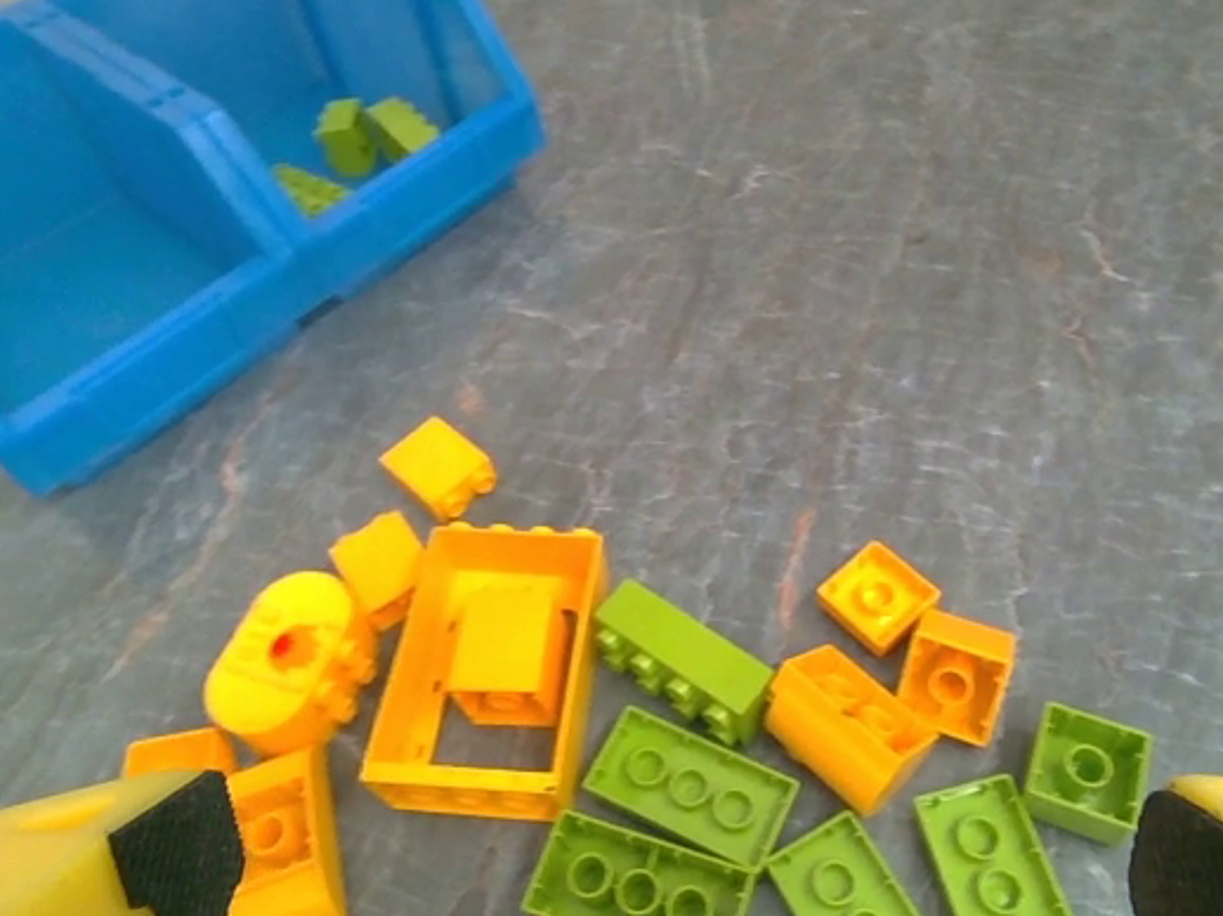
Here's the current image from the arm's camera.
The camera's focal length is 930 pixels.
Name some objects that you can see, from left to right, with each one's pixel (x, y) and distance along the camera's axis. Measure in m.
- orange toy brick: [201, 749], 0.318 m
- orange rounded toy block: [296, 664], 0.324 m
- green toy brick: [343, 133], 0.529 m
- orange rounded toy block: [376, 560], 0.367 m
- green toy brick: [397, 128], 0.520 m
- orange toy brick: [437, 463], 0.395 m
- orange rectangular toy frame: [459, 560], 0.356 m
- orange toy brick: [508, 645], 0.320 m
- green toy brick: [704, 794], 0.300 m
- green toy brick: [707, 678], 0.305 m
- orange toy brick: [825, 709], 0.290 m
- orange toy brick: [877, 596], 0.342 m
- orange toy brick: [957, 671], 0.304 m
- green toy brick: [1087, 775], 0.292 m

